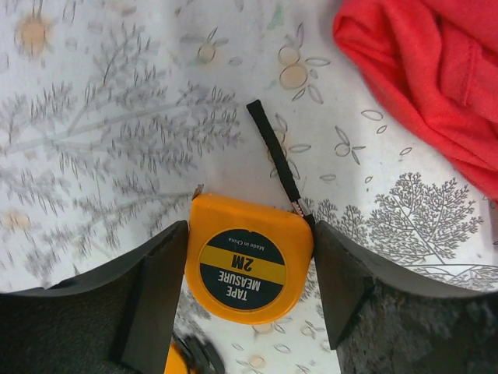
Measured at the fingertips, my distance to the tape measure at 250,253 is 0.015 metres.
